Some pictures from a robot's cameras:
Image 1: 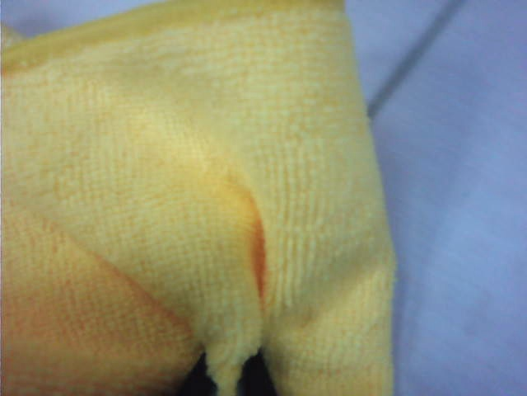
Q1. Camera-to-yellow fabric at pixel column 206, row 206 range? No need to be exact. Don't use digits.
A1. One hundred one millimetres.

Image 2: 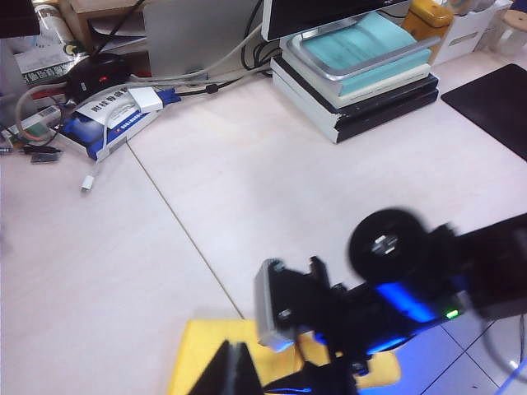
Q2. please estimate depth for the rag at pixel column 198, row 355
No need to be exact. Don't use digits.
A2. Four hundred fourteen millimetres.

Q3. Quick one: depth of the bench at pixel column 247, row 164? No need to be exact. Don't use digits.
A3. Six hundred thirty-two millimetres.

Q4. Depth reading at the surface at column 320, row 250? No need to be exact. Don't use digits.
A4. Five hundred forty-six millimetres.

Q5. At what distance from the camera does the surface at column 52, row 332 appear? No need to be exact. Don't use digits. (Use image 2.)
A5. Four hundred thirty-one millimetres.

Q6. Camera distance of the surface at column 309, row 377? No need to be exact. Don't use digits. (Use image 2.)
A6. Three hundred twelve millimetres.

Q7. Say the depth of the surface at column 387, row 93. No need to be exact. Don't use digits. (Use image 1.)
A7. One hundred twelve millimetres.

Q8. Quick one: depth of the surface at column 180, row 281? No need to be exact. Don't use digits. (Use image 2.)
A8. Four hundred ninety millimetres.

